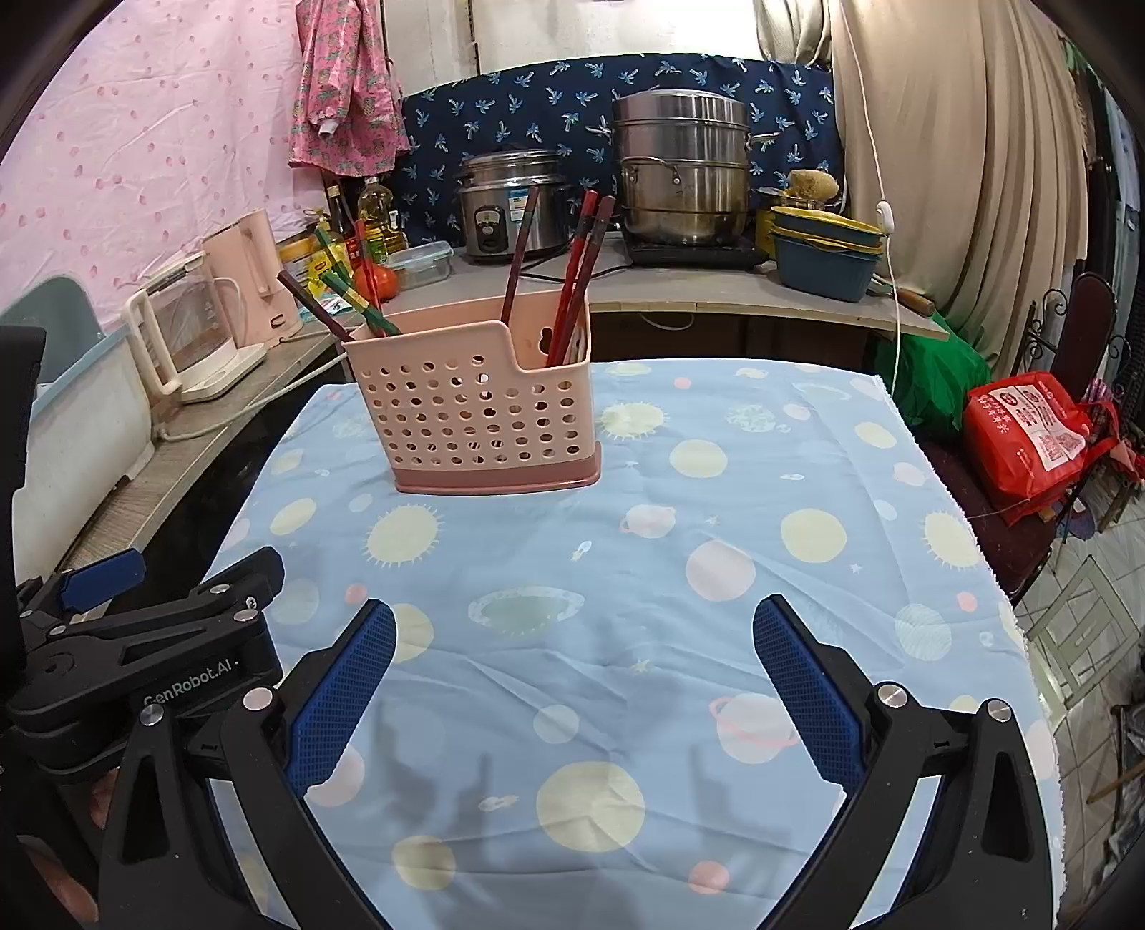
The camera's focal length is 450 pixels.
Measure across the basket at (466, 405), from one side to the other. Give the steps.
Real size ~ 15.8 cm
Opposite edges: (463, 301), (482, 494)
Size in pixels = sqrt((482 - 463)**2 + (494 - 301)**2) = 194 px
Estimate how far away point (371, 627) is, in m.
0.08
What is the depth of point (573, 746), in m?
0.20
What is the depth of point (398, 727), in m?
0.21
